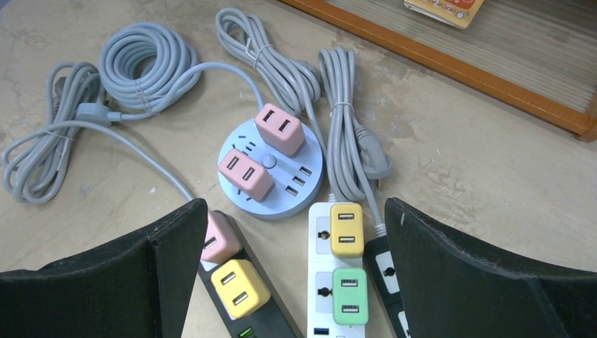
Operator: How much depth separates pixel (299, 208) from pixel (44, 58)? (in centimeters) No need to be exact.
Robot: 13 cm behind.
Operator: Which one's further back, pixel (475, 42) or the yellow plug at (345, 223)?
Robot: Pixel (475, 42) lies farther out.
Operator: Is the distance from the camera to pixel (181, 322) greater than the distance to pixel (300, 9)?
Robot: No
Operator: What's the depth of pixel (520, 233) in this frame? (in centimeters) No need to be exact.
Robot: I'd estimate 30 cm.
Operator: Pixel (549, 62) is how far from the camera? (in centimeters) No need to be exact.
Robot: That's 36 cm.
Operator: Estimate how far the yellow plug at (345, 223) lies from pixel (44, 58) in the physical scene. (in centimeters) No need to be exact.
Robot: My estimate is 48 cm.
